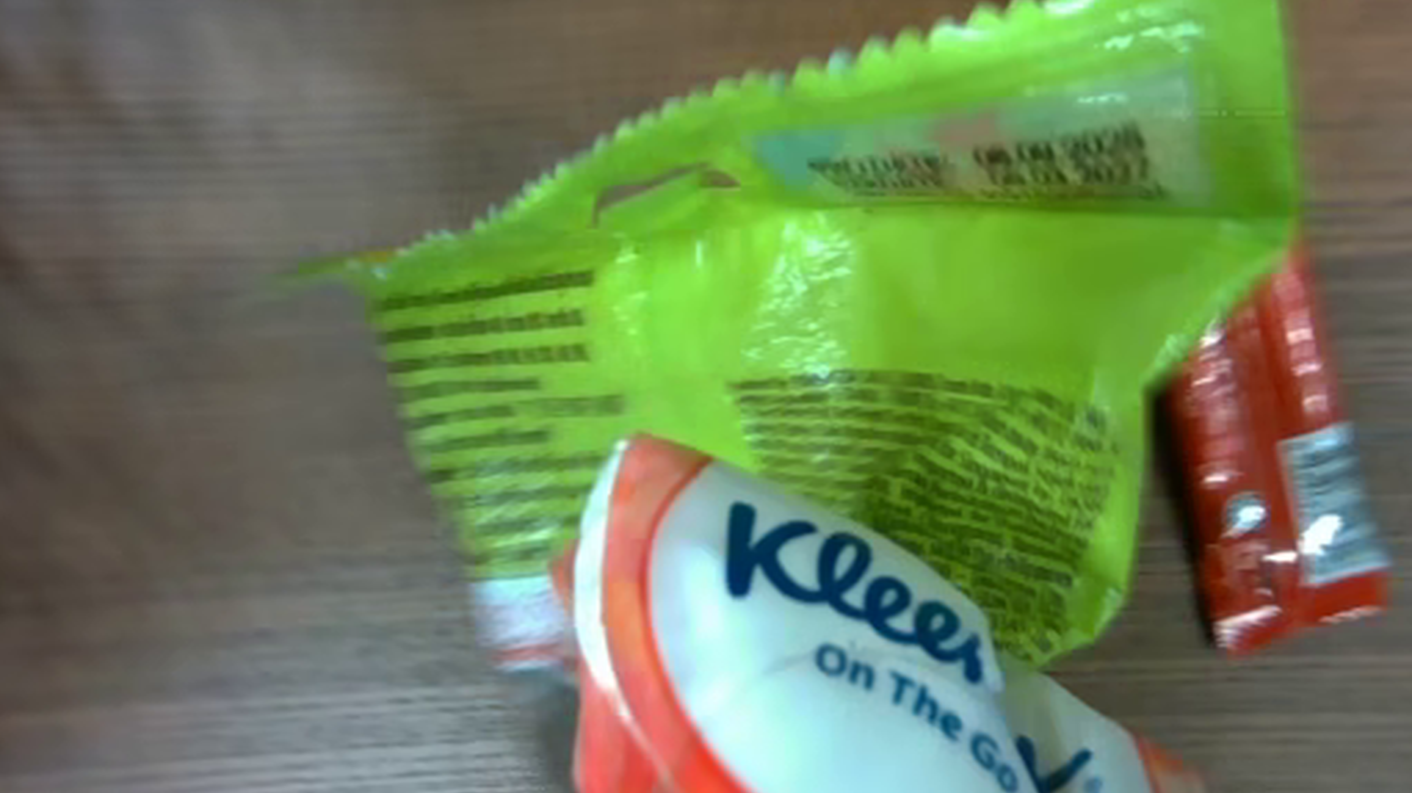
Q: Is the width of the red stick pack at (1291, 570) above 7.9 centimetres?
A. No
B. Yes
A: A
